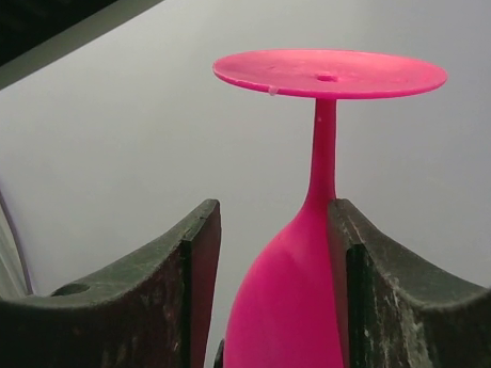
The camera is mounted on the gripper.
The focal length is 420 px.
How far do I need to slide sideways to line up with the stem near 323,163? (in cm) Right: 1.9cm
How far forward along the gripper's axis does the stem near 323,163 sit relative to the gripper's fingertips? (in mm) 18mm
